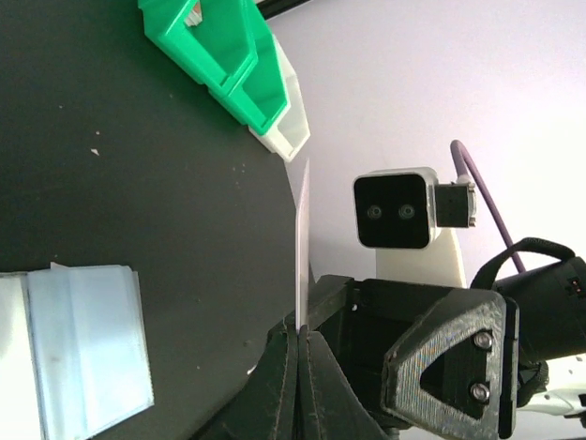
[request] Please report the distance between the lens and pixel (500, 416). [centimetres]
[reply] It's roughly 15.7 centimetres from the lens.
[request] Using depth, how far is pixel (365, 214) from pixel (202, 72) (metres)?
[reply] 0.316 metres or so.
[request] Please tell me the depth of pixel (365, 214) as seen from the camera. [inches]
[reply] It's 8.0 inches away.
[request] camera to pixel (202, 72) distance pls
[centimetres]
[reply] Roughly 42.8 centimetres.
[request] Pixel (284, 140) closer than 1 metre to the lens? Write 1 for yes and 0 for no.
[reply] 1
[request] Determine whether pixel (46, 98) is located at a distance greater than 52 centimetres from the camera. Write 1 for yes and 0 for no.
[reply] 0
